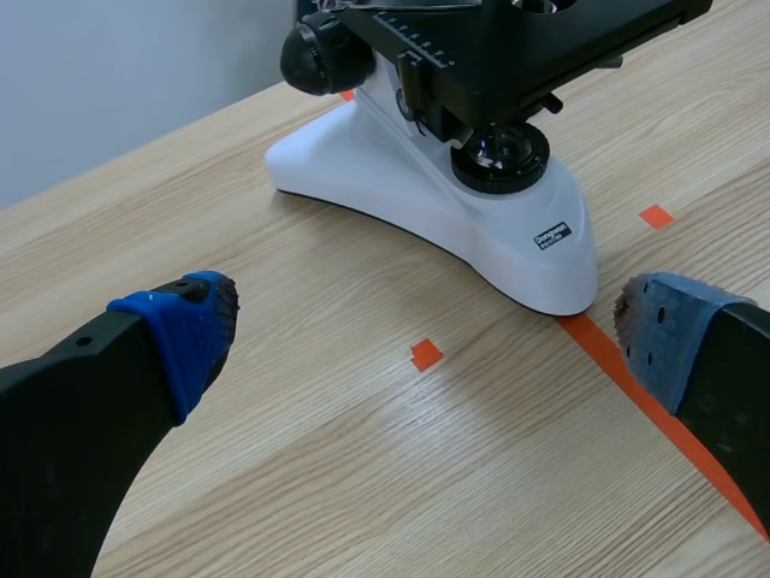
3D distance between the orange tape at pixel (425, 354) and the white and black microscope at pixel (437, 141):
15 centimeters
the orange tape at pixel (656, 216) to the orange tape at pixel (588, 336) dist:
13 centimeters
